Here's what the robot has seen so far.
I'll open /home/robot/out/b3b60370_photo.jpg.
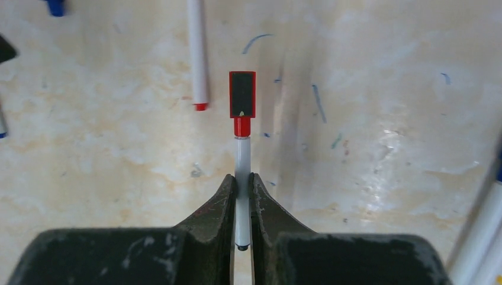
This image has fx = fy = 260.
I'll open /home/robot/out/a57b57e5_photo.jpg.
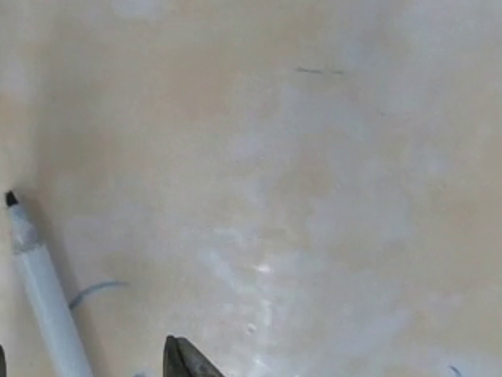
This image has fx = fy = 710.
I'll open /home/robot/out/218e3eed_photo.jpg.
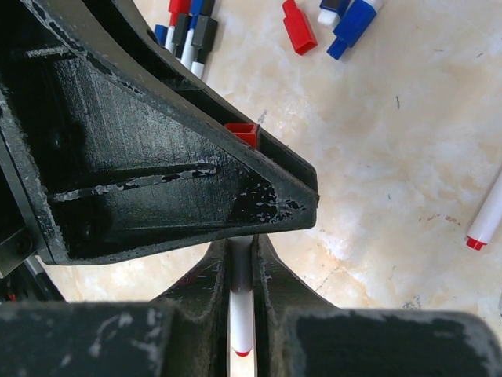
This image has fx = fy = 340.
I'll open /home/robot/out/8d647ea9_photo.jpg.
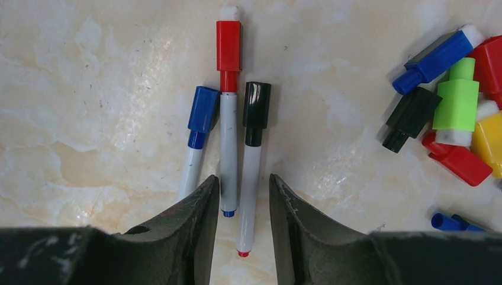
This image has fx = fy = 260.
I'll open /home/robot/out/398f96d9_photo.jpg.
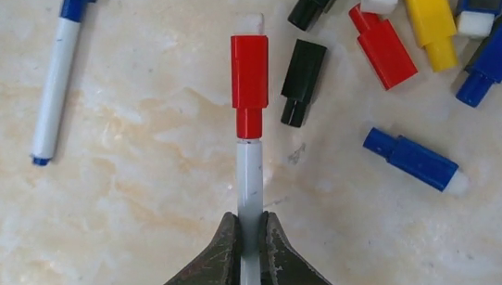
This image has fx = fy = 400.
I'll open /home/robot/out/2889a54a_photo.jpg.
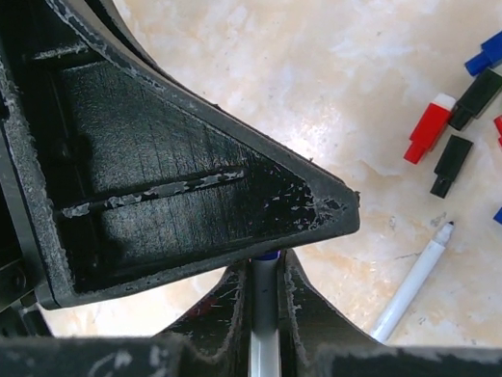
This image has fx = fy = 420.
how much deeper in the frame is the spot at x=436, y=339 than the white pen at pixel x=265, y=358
10.7 cm

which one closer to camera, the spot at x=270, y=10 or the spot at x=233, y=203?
the spot at x=233, y=203

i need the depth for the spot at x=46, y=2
10.3 cm

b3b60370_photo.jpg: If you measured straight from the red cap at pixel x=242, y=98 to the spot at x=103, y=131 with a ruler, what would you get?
14.4 cm

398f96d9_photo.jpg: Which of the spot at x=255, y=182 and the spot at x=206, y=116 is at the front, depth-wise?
the spot at x=255, y=182

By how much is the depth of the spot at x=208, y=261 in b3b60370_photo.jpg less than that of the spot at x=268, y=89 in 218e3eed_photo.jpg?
19.3 cm

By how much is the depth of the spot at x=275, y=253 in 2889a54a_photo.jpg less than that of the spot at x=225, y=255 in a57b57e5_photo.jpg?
7.0 cm

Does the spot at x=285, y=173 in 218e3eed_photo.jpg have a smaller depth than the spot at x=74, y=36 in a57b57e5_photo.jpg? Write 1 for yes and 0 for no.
1

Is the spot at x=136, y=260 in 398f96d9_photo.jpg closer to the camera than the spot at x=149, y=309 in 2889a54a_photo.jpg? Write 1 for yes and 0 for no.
1

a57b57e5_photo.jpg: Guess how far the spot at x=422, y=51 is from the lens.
20.2 cm

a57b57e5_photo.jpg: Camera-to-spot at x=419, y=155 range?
20.5 cm

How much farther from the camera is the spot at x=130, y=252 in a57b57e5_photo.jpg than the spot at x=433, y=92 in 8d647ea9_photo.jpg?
6.8 cm

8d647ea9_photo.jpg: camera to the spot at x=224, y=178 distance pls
14.6 cm

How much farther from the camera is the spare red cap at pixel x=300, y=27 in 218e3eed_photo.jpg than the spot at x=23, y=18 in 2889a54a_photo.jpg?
11.0 cm

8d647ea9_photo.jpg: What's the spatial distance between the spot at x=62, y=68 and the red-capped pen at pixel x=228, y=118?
10.2 cm

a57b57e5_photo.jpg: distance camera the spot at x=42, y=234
18.4 cm

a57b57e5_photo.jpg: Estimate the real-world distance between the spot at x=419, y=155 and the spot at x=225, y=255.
5.9 cm

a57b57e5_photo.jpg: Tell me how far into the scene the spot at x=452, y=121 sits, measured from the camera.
20.6 cm

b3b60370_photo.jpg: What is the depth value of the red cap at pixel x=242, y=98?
12.7 cm

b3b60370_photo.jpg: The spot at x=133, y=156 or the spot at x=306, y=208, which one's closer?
the spot at x=306, y=208

